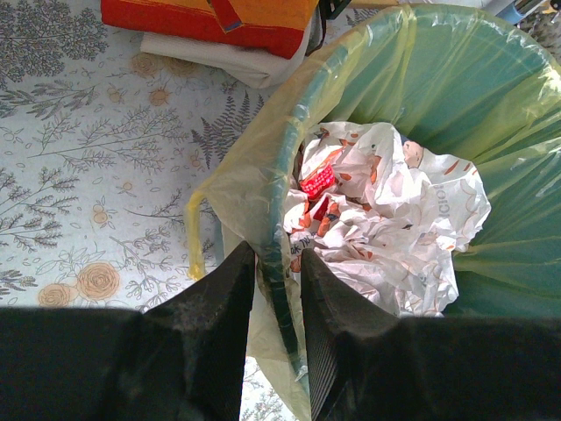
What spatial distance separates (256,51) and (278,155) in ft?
0.967

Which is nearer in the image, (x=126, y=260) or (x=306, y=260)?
(x=306, y=260)

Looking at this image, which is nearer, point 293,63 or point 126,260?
point 126,260

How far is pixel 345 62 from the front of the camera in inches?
6.54

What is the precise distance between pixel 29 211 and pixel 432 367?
398 millimetres

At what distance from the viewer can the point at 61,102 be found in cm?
34.7

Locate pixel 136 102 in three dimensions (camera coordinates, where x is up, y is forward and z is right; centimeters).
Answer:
(12.6, 37.4, -15.9)

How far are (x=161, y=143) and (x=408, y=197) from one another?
271 mm

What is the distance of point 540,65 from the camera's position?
0.723ft

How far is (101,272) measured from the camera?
1.154 feet

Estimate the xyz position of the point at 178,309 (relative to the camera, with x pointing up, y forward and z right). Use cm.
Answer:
(-2.1, 7.8, -2.3)

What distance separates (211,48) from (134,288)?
0.901 feet

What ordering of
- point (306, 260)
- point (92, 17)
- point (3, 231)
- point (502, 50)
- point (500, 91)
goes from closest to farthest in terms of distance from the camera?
point (306, 260)
point (502, 50)
point (500, 91)
point (3, 231)
point (92, 17)

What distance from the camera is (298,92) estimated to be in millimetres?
152

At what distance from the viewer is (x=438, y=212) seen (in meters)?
0.250

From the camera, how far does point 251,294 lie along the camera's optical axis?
0.447ft

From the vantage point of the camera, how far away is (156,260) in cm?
37.1

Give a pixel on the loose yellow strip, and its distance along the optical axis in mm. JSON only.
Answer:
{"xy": [195, 237], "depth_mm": 382}
